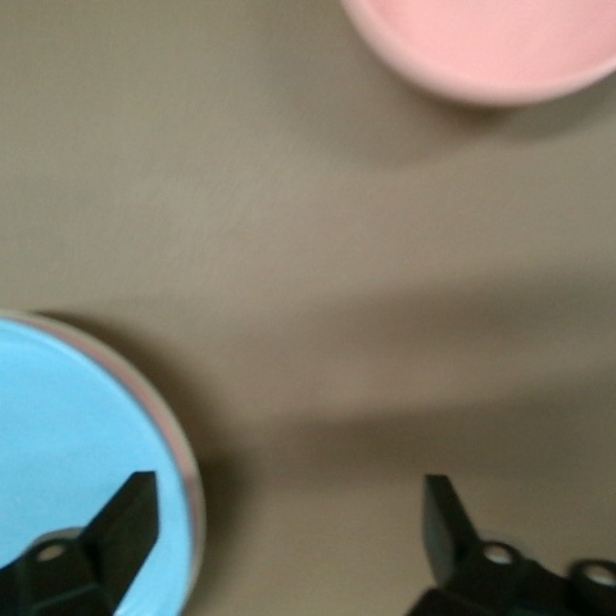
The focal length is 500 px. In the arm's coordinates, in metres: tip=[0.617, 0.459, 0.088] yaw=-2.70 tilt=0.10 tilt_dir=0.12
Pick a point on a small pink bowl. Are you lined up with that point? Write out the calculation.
Small pink bowl: at (483, 51)
Going straight down, the gripper lands at: (322, 411)
Offset right in the picture ≈ 0.075 m
Offset up in the picture ≈ 0.166 m
Picture right, in the arm's axes = (cos(yaw), sin(yaw)) = (cos(-2.70), sin(-2.70)) = (-0.904, -0.427)
Picture up, in the arm's axes = (-sin(yaw), cos(yaw)) = (0.427, -0.904)
Move = offset right × picture right + offset up × picture up = 0.075 × (-0.904, -0.427) + 0.166 × (0.427, -0.904) = (0.003, -0.182) m
New position = tip + move = (0.617, 0.459) + (0.003, -0.182) = (0.620, 0.277) m
Length of the move = √(0.003² + (-0.182)²) = 0.182 m
Lined up (within 0.02 m)? 0.182 ≥ 0.02, so no
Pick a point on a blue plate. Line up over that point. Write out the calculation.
Blue plate: at (30, 435)
Going straight down, the gripper lands at: (322, 411)
Offset right in the picture ≈ -0.150 m
Offset up in the picture ≈ -0.011 m
Picture right, in the arm's axes = (cos(yaw), sin(yaw)) = (cos(-2.70), sin(-2.70)) = (-0.904, -0.427)
Picture up, in the arm's axes = (-sin(yaw), cos(yaw)) = (0.427, -0.904)
Move = offset right × picture right + offset up × picture up = -0.150 × (-0.904, -0.427) + (-0.011) × (0.427, -0.904) = (0.131, 0.074) m
New position = tip + move = (0.617, 0.459) + (0.131, 0.074) = (0.748, 0.533) m
Length of the move = √(0.131² + 0.074²) = 0.150 m
Lined up before moving (within 0.02 m)? 0.150 ≥ 0.02, so no
